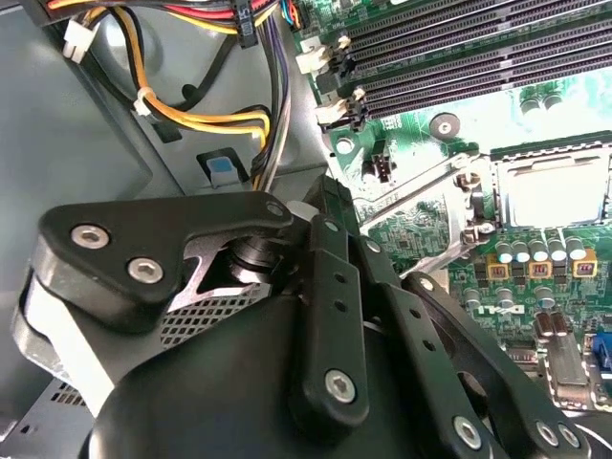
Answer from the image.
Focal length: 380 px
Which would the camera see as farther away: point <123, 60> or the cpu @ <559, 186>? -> Point <123, 60>
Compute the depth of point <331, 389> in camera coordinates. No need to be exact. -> About 6 cm
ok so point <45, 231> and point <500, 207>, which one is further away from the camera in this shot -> Point <500, 207>
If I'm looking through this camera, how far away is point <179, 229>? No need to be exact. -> About 9 cm
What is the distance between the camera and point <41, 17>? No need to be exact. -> About 11 cm
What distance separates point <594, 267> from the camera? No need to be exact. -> About 17 cm
